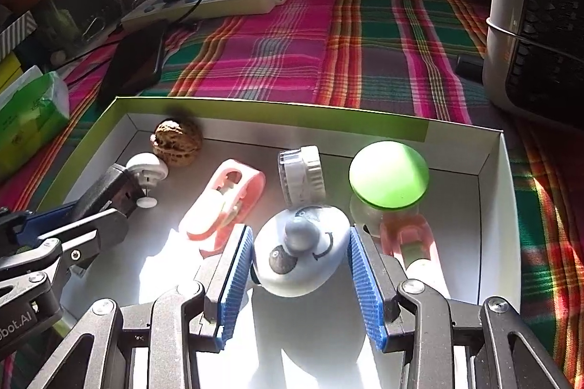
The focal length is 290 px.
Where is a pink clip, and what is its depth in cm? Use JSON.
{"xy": [233, 190], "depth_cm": 13.3}
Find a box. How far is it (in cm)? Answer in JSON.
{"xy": [300, 372], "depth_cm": 9.6}
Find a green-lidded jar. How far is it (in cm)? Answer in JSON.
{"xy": [387, 172], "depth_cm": 11.4}
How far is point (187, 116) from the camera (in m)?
0.171
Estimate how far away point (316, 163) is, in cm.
12.8
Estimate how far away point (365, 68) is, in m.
0.214
